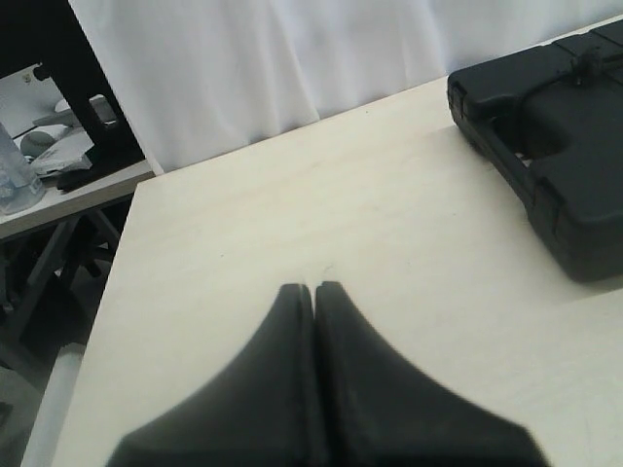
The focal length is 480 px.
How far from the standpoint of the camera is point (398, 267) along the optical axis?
1.283 ft

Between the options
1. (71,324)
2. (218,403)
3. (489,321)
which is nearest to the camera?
(218,403)

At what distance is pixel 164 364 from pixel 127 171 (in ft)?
1.359

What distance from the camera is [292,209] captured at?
1.672ft

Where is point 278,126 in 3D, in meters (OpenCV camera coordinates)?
(-0.043, -0.118, 0.667)

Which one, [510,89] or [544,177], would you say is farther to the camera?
[510,89]

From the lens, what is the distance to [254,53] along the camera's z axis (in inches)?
23.83

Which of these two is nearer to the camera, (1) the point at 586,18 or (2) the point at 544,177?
(2) the point at 544,177

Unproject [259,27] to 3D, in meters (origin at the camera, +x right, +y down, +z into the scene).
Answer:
(-0.061, -0.225, 0.588)

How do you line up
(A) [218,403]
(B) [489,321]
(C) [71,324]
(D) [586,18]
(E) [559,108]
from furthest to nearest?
1. (C) [71,324]
2. (D) [586,18]
3. (E) [559,108]
4. (B) [489,321]
5. (A) [218,403]

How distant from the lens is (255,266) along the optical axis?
0.450 m

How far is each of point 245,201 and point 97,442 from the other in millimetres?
284

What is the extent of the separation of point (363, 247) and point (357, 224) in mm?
36

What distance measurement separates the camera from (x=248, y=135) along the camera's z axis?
66.7cm

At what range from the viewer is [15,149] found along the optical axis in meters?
0.719

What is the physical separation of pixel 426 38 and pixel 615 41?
0.233m

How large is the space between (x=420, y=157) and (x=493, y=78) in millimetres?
104

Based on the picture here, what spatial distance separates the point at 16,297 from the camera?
889 mm

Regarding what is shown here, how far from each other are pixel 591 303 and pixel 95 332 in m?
0.401

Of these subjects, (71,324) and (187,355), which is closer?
(187,355)

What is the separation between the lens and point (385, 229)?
1.433 feet

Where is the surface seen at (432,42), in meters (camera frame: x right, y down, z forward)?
(0.163, -0.224, 0.638)

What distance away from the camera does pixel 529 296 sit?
1.087ft
